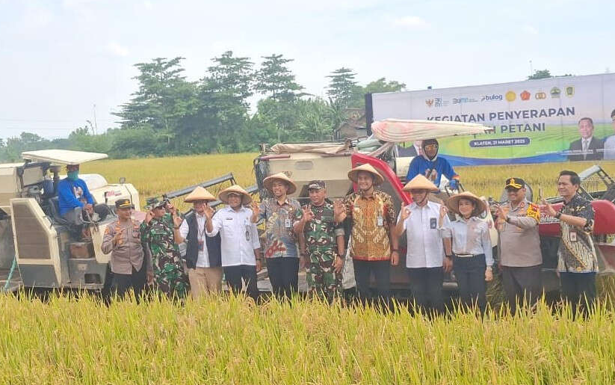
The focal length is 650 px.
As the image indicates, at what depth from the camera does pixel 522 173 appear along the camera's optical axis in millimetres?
18144

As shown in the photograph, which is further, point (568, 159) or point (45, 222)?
point (568, 159)

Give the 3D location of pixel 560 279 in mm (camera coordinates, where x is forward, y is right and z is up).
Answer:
(5843, 2279, -788)

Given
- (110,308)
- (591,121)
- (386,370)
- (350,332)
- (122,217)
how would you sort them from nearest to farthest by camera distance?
(386,370), (350,332), (110,308), (122,217), (591,121)

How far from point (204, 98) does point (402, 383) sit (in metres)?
59.4

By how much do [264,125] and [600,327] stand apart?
189ft

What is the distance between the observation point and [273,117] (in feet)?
209

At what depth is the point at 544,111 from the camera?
17354mm

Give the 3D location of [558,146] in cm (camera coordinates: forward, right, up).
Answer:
(1750, 674, 124)

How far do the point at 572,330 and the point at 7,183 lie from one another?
7.04m

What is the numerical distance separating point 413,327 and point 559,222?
2402 millimetres

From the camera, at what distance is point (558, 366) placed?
370 centimetres

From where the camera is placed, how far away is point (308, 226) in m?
6.36

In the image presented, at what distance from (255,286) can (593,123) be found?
43.2 ft

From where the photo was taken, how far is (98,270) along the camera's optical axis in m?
7.82

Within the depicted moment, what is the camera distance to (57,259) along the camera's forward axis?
7806 millimetres

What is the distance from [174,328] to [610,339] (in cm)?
298

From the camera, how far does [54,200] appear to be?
27.9 feet

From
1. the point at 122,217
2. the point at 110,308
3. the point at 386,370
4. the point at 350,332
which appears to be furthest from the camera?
the point at 122,217

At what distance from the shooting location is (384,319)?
460cm

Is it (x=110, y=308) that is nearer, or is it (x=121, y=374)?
(x=121, y=374)

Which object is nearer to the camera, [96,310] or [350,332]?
[350,332]

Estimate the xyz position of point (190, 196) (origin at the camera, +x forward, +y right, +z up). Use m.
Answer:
(6.67, -1.21, -0.05)
